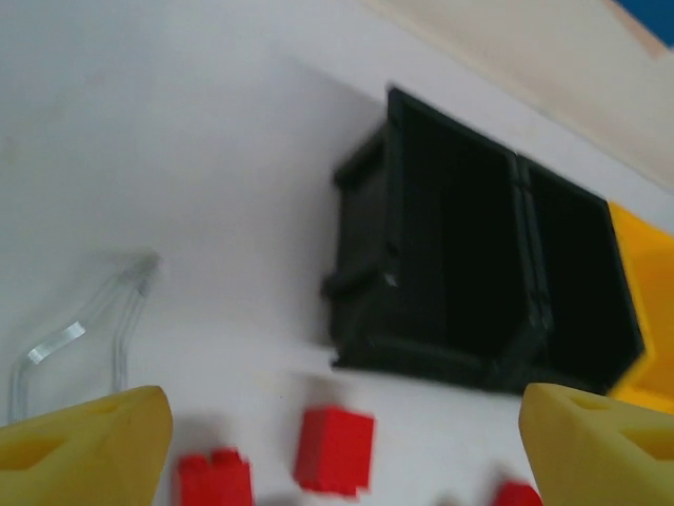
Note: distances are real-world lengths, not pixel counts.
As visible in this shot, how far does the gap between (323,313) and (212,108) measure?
0.538 feet

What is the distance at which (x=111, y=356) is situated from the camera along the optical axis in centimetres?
20.7

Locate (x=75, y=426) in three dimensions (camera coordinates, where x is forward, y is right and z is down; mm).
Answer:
(73, -47, 31)

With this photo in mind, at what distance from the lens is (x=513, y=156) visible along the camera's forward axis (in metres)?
0.318

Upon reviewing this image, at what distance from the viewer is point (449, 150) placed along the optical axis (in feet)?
1.041

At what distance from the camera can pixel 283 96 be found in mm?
329

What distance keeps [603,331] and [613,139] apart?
41.5cm

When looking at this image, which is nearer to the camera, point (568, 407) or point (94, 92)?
point (568, 407)

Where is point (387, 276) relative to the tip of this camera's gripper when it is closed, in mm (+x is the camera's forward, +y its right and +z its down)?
(121, 24, -22)

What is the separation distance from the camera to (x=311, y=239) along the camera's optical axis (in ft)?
0.961

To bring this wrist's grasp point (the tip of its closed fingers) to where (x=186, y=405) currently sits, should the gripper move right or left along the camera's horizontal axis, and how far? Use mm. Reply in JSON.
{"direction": "left", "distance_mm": 80}

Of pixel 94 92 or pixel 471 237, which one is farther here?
pixel 471 237

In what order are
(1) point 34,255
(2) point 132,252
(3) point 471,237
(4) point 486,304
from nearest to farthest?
(1) point 34,255 → (2) point 132,252 → (4) point 486,304 → (3) point 471,237

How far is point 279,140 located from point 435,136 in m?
0.116

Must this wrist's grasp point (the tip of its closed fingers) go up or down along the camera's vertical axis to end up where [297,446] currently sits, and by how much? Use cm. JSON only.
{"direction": "down", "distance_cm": 7.6}

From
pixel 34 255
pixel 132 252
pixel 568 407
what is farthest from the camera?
pixel 132 252

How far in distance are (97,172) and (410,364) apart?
216 mm

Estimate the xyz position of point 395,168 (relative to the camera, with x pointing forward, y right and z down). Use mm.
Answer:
(245, 34, -50)

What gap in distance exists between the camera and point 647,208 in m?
0.612

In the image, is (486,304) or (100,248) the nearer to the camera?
(100,248)

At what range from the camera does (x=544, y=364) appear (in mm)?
364

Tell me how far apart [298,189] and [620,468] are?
26.4cm

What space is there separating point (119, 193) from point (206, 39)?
0.149m

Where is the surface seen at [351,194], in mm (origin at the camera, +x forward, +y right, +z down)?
(302, 10, -42)

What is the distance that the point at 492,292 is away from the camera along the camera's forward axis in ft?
0.958

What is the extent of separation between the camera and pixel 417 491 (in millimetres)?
263

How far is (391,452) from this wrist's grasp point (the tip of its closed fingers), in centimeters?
19.7
